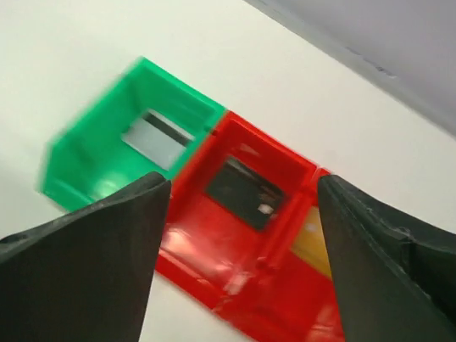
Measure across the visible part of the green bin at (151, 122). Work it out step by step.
Actual span: about 18.4 cm
Edges: (62, 207), (190, 86)
Apparent span = sqrt((190 - 62)^2 + (207 - 86)^2) = 176 px
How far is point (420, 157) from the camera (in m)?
0.483
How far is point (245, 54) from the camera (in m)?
0.510
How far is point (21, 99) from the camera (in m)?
0.417
